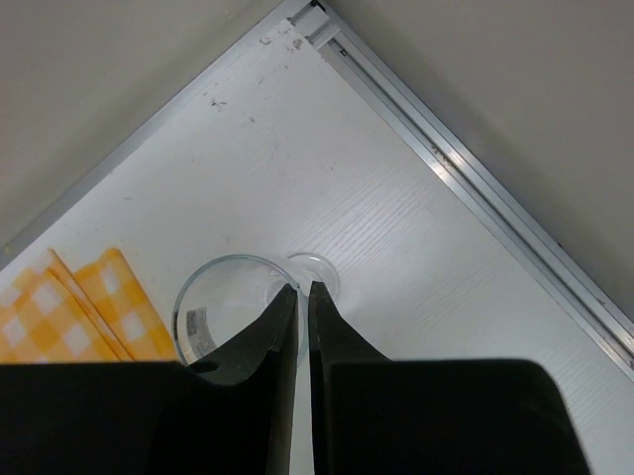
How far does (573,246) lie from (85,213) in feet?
1.573

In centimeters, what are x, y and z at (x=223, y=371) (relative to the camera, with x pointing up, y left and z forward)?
(-2.4, 1.7, 7.0)

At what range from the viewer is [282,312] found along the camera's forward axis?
0.362 feet

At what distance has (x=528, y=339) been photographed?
0.339 m

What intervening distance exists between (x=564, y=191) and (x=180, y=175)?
1.135 ft

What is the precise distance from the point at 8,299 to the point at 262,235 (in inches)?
10.83

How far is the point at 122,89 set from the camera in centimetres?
37.4

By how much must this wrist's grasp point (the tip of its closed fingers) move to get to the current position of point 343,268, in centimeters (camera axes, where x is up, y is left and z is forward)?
(-0.7, -2.8, 21.3)

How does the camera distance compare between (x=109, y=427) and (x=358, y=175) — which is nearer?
(x=109, y=427)

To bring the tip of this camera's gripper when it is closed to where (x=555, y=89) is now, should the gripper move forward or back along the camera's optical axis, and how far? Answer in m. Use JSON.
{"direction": "forward", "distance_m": 0.092}

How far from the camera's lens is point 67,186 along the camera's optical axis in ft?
1.367

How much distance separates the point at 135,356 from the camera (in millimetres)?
373

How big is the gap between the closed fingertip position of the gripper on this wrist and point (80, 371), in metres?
0.117

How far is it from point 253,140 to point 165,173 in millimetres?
95

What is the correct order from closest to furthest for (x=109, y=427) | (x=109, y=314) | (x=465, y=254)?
(x=109, y=427), (x=465, y=254), (x=109, y=314)

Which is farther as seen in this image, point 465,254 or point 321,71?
point 321,71

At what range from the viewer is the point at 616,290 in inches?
13.78

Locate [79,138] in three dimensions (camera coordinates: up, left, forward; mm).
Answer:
(103, 241, 390)

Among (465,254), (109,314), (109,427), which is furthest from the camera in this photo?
(109,314)

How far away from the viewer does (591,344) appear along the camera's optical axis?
1.095 feet

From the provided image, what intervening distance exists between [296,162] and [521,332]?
25.5 centimetres

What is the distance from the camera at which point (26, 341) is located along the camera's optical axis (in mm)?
387

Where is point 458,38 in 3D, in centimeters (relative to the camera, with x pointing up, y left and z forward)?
(14.9, -10.3, 28.6)

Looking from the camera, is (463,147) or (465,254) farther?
(463,147)

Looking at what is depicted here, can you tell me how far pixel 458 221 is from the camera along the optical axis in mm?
356

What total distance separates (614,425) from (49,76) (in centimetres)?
54.5

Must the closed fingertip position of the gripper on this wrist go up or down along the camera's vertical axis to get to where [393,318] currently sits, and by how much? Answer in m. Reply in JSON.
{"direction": "down", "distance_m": 0.051}
